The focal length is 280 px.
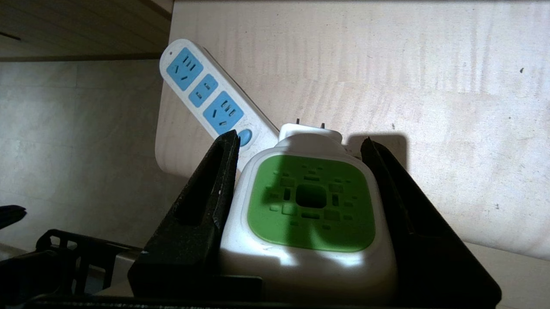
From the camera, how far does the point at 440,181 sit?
24.2 cm

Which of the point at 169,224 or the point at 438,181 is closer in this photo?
the point at 169,224

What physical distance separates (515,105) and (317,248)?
25.2 centimetres

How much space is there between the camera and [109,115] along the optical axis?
75.07 inches

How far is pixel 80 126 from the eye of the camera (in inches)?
79.47

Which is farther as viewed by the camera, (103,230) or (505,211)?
(103,230)

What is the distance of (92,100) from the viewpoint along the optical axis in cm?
197.9

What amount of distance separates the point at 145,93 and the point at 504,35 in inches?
74.11

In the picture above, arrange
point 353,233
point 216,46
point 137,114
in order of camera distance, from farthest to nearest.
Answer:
point 137,114, point 216,46, point 353,233

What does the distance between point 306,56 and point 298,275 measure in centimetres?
25.7

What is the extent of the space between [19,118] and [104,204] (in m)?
1.260

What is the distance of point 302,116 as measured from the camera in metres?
0.288

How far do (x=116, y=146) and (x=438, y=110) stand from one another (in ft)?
6.632

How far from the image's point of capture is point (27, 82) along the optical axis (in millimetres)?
2302

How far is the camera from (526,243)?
0.227m

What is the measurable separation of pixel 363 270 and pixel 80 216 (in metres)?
2.404

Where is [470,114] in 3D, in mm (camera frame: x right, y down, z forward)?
(169, -35, 236)

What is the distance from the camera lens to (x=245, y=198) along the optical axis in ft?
0.266

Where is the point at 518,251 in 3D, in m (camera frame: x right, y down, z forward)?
(0.208, 0.083, 0.233)

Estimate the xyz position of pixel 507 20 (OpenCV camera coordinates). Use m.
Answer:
(0.194, -0.112, 0.228)

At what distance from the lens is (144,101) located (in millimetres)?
1789

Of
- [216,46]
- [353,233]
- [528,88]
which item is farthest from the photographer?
[216,46]

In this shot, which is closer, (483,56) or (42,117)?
(483,56)
